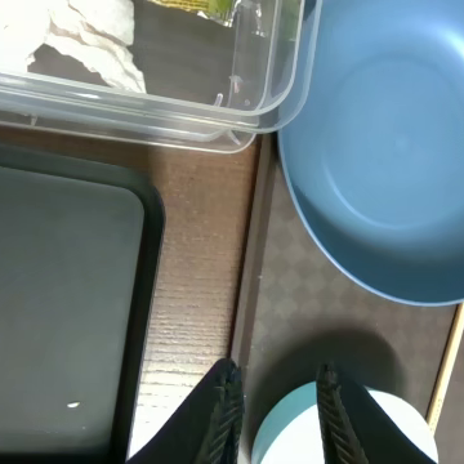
### How far am I from the crumpled white tissue @ (80,38), measured at the fingertips?
approximately 19.1 centimetres

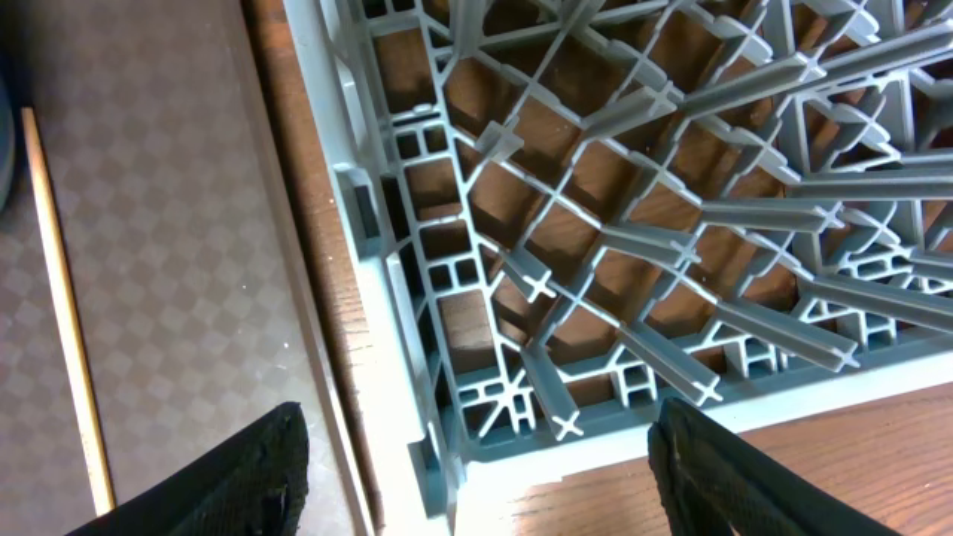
### How far am I from the stick @ (67,328), measured at the fingertips?
approximately 26.5 centimetres

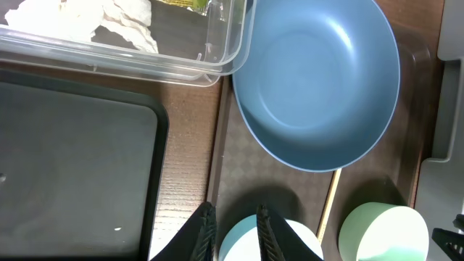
### How far am I from the tissue @ (124,21), measured at the fingertips?
approximately 20.0 centimetres

